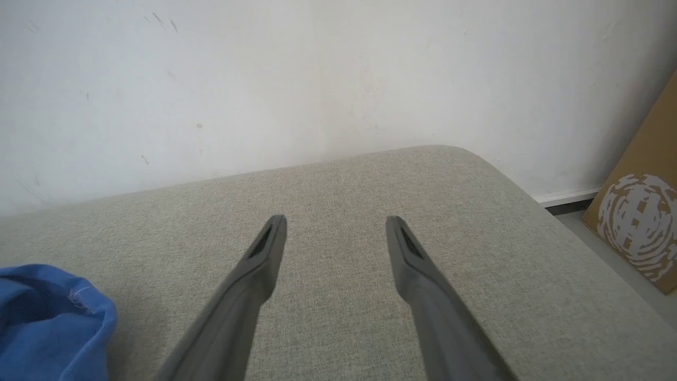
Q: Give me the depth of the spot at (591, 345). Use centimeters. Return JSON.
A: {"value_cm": 17.2}
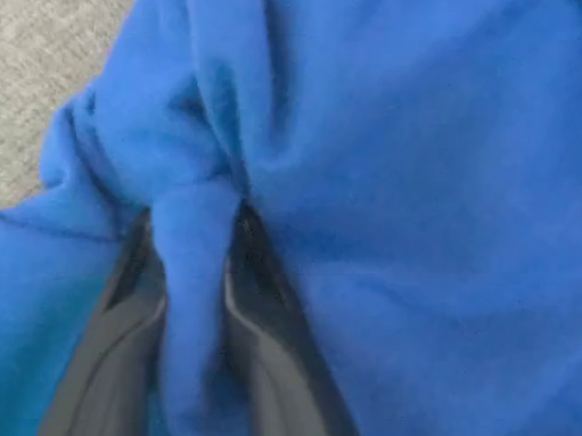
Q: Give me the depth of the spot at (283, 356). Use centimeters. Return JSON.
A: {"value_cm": 7.3}
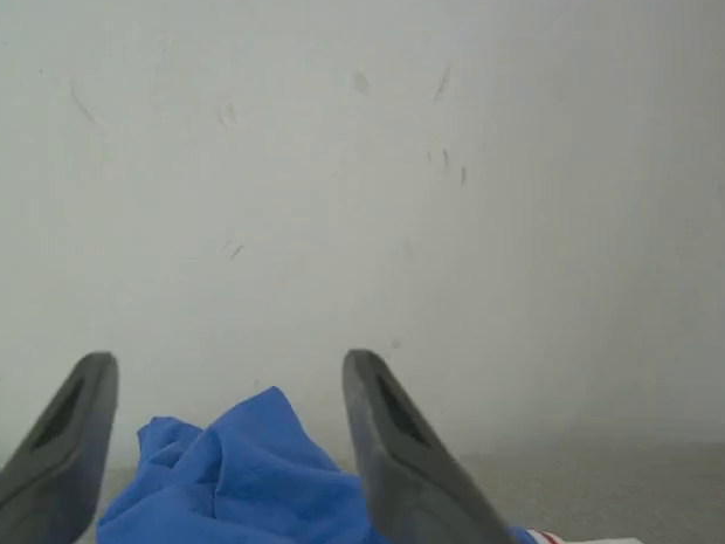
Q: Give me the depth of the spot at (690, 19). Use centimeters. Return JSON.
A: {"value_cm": 49.9}
